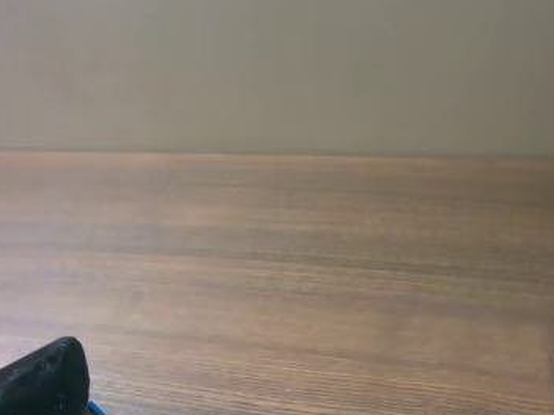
**Question:** Depth to the point at (112,272), please.
**Answer:** 47.4 centimeters

**Question:** So how far is the point at (112,272) from the point at (367,404)?
**Answer:** 26.5 centimeters

**Question:** Can you measure the point at (315,282) to the point at (465,205)?
**Answer:** 18.4 centimeters

**Question:** Report the depth value at the point at (367,404).
**Answer:** 30.8 centimeters

